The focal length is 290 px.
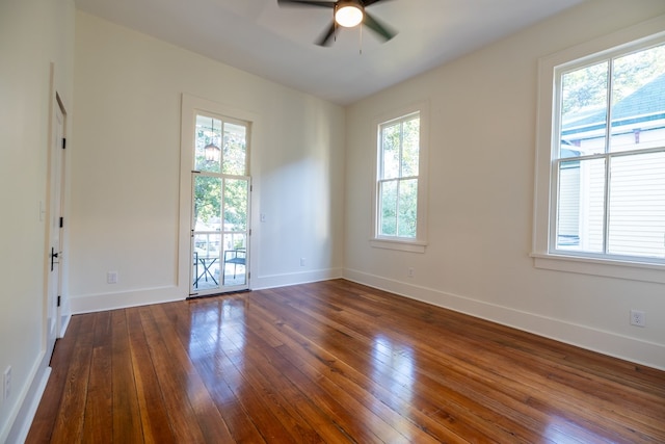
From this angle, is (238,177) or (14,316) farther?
(238,177)

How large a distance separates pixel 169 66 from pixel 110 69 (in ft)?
2.14

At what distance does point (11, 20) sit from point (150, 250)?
109 inches

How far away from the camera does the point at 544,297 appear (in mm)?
2977

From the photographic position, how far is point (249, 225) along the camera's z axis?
447cm

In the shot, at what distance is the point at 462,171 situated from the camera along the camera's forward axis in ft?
12.2

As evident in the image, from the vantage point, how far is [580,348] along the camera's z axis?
8.82ft

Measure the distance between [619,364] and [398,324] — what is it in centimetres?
181

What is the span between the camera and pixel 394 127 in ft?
15.6

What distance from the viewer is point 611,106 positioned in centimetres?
265

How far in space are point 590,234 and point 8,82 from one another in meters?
4.19

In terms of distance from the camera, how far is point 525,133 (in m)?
3.13

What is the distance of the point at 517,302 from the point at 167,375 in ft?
11.0

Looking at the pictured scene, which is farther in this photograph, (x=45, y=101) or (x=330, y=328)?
(x=330, y=328)

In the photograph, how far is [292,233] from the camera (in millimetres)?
4977

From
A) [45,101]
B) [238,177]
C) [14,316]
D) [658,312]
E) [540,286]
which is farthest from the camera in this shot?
[238,177]

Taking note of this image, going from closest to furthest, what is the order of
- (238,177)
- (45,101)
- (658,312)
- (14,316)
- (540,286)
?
(14,316), (45,101), (658,312), (540,286), (238,177)

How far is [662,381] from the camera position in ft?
7.06

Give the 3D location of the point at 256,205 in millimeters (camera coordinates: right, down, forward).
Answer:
(-1174, -256, 4520)

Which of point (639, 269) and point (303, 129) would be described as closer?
point (639, 269)

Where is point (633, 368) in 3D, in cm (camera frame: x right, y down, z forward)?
(239, 117, 234)

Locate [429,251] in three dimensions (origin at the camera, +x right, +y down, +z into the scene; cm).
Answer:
(135, 40, 408)

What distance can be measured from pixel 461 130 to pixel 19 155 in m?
4.00
